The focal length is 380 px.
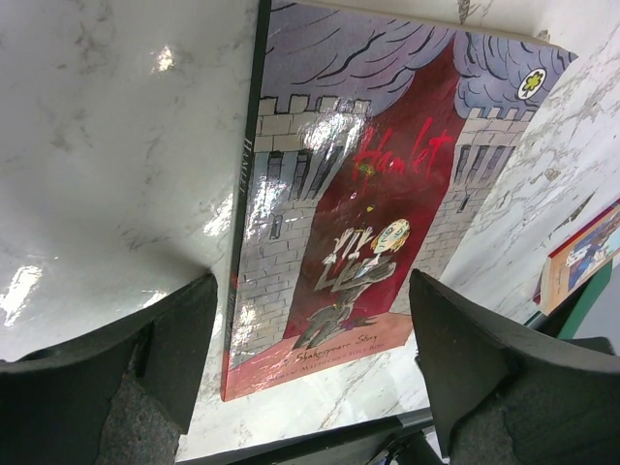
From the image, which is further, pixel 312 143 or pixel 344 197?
pixel 344 197

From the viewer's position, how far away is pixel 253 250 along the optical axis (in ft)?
0.470

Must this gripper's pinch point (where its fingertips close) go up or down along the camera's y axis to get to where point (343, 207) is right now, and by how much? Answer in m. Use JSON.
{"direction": "up", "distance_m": 0.029}

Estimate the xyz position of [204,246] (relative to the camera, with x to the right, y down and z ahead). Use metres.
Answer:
(-0.040, 0.004, 0.136)

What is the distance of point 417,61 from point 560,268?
41.0cm

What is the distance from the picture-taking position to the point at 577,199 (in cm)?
33.3

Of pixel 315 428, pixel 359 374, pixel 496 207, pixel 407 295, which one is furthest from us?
pixel 315 428

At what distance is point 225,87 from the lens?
4.08 inches

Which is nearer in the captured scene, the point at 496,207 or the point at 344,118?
the point at 344,118

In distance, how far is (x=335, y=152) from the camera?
129mm

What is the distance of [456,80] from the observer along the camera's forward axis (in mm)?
132

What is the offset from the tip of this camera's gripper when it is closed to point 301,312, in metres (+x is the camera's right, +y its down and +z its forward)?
(-0.005, 0.020, 0.038)

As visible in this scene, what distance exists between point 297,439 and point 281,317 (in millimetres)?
232

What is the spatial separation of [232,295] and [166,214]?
52mm

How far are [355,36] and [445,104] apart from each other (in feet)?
0.172

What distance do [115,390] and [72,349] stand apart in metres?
0.013

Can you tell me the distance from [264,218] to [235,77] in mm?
49

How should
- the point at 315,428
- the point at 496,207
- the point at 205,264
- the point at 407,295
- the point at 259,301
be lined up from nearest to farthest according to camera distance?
1. the point at 205,264
2. the point at 259,301
3. the point at 407,295
4. the point at 496,207
5. the point at 315,428

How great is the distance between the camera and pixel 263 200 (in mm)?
128

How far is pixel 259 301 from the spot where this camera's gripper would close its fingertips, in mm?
31

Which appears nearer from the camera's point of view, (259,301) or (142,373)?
(142,373)

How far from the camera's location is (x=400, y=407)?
0.491 meters

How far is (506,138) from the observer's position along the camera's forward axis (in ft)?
0.566

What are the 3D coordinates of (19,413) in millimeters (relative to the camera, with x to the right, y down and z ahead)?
(-42, 25, 53)

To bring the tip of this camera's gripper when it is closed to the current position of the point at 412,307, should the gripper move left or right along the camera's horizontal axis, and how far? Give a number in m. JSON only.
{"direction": "right", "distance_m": 0.038}

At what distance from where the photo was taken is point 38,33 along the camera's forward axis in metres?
0.077

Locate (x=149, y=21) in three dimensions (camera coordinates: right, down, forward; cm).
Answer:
(-3.8, -4.8, 8.5)
